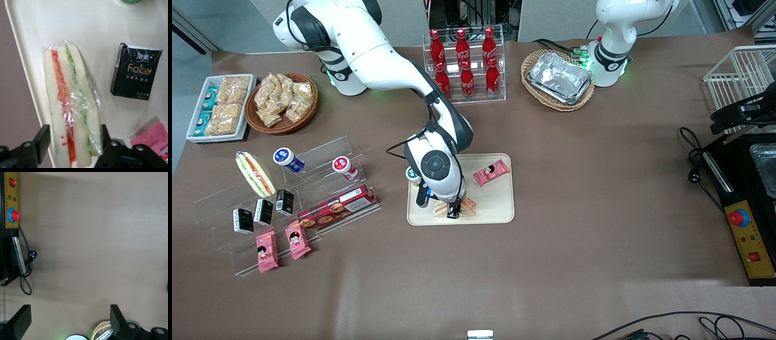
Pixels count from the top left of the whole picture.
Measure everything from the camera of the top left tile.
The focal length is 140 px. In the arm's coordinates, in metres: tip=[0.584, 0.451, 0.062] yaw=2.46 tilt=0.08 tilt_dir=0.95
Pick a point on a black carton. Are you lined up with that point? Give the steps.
Black carton: at (136, 75)
Going straight down, the gripper lands at: (75, 129)
Error right in the image ≈ 0.079 m
Error up in the image ≈ 0.054 m
Image right, in the arm's axes = (cos(yaw), sin(yaw)) = (cos(2.46), sin(2.46)) = (-0.777, 0.630)
Image up, in the arm's axes = (-sin(yaw), cos(yaw)) = (-0.630, -0.777)
Move = error right · image right + error up · image up = 0.079 · (-0.777, 0.630) + 0.054 · (-0.630, -0.777) = (-0.095, 0.008) m
Goal = tip + move = (0.584, 0.451) + (-0.095, 0.008) = (0.489, 0.459) m
Length of the move = √((-0.095)² + 0.008²) = 0.095 m
Lined up (within 0.02 m)? 0.095 ≥ 0.02, so no
